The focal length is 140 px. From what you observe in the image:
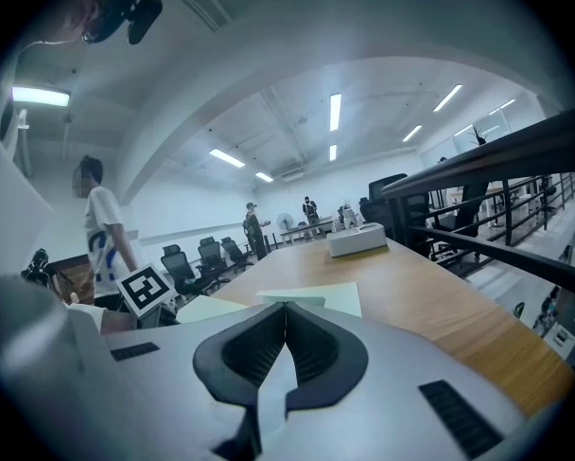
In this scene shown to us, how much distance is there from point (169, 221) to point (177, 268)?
4.126ft

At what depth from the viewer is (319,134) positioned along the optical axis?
392.6cm

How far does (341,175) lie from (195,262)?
544.0 centimetres

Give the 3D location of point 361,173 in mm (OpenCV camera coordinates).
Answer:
(2806, -2158, 4836)

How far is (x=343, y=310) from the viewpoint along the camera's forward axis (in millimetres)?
192

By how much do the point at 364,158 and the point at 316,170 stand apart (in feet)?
6.44

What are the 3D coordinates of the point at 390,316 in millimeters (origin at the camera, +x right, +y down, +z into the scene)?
(183, 155, 199)

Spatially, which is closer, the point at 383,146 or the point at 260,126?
the point at 260,126

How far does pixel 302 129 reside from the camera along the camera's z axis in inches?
137.41

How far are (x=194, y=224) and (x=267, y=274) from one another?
329.2 centimetres

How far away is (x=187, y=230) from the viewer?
2906 mm

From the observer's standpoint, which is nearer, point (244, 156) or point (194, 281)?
point (194, 281)

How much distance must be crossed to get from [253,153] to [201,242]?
2.90m

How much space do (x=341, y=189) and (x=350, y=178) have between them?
1.834 ft

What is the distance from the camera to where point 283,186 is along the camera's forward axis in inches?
213.71

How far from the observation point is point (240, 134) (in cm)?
288.5

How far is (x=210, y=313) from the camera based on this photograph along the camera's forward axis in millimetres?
353

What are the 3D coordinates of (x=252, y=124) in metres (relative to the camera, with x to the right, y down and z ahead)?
(-0.771, -2.336, 2.693)

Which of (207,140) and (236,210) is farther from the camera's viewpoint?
(236,210)

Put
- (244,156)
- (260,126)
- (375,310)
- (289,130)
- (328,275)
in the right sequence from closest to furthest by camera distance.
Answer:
(375,310)
(328,275)
(260,126)
(289,130)
(244,156)

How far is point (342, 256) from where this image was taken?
585mm

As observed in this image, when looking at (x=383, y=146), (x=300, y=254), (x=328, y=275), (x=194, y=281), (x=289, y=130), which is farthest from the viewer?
(x=383, y=146)

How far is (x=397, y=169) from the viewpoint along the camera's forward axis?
175.06 inches
